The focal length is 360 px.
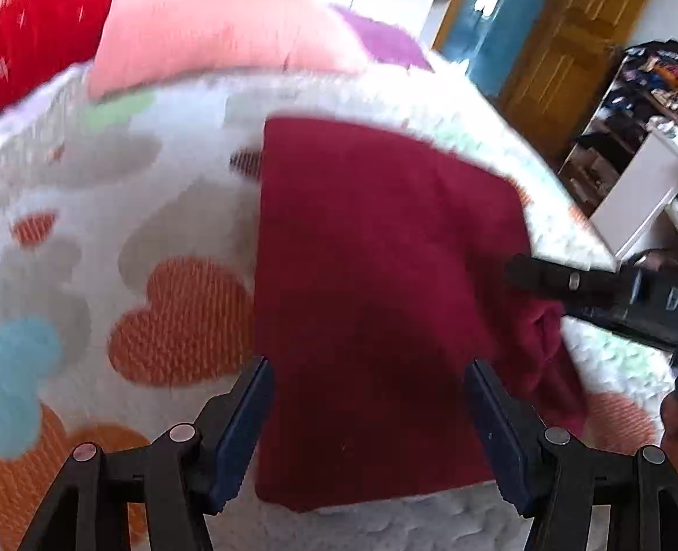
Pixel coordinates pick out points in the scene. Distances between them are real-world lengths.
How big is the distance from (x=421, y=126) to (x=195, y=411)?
16.04 inches

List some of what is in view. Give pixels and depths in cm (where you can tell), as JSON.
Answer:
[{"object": "bed", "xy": [83, 225], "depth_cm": 21.0}, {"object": "purple fuzzy cloth", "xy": [378, 36], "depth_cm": 65.6}, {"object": "dark red garment", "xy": [372, 271]}]

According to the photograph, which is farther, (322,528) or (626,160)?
(626,160)

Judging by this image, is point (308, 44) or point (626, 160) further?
point (626, 160)

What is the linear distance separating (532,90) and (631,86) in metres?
1.11

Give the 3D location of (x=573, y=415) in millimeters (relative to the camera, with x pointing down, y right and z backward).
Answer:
(88, 145, -175)

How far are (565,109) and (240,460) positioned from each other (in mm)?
2741

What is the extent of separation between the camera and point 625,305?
92mm

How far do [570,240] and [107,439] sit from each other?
0.43m

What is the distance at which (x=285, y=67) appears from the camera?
0.44m

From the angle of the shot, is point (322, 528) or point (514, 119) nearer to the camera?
point (322, 528)

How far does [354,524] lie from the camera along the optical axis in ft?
0.43

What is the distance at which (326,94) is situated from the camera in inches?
16.54

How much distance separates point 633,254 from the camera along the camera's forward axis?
3.964 ft

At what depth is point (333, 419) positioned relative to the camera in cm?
13.9

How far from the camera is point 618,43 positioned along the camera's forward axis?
1.38 m

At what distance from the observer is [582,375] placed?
0.21m

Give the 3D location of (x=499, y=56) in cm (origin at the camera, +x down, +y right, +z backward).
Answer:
(-195.2, 137.9, -248.8)
